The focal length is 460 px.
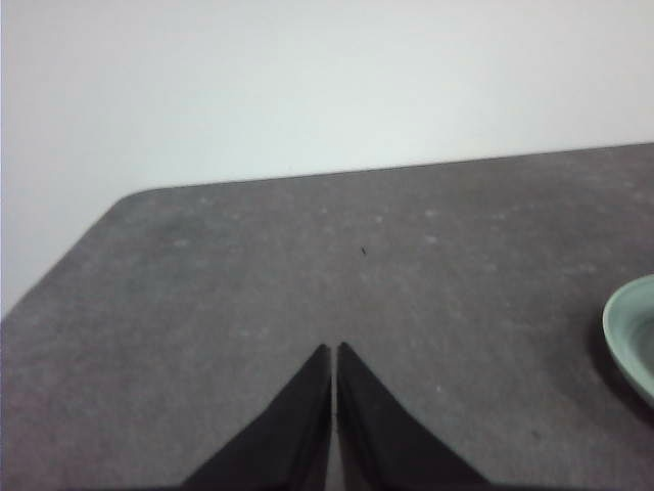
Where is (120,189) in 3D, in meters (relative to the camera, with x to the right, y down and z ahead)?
(-0.329, -0.087, 0.716)

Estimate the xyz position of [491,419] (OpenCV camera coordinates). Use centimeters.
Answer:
(9.5, 10.6, 28.4)

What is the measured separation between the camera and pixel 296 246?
1.682ft

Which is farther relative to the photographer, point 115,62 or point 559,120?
point 559,120

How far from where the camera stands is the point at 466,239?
0.497m

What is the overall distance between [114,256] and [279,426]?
19.59 inches

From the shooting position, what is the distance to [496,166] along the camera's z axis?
698mm

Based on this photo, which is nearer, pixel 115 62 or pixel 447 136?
pixel 115 62

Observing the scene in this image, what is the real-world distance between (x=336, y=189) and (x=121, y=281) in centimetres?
31.2

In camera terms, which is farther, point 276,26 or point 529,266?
point 276,26

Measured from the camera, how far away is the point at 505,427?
0.914ft

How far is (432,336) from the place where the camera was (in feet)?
1.177

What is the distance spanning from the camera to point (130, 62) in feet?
2.080

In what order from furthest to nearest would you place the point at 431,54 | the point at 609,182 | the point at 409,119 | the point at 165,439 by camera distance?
the point at 409,119 → the point at 431,54 → the point at 609,182 → the point at 165,439

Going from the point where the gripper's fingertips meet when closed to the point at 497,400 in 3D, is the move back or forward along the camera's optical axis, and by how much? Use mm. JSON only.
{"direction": "forward", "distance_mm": 174}

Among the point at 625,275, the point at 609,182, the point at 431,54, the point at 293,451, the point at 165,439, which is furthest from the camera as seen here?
the point at 431,54

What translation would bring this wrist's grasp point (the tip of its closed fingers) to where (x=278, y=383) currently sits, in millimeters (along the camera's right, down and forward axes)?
(-40, 66, 201)

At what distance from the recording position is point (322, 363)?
109 millimetres

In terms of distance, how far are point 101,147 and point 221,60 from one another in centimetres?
22.1

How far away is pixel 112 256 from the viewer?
52.1 cm

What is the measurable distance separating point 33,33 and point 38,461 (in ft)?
1.868

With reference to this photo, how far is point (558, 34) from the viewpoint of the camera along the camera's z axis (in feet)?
2.148

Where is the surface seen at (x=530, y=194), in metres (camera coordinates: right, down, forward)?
(0.249, -0.065, 0.591)

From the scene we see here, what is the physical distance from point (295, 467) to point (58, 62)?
0.722 meters

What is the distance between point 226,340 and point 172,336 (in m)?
0.047

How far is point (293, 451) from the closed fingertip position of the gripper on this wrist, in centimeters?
4.9

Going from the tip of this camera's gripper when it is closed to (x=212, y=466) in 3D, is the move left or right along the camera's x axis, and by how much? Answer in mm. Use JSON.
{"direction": "left", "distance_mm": 20}
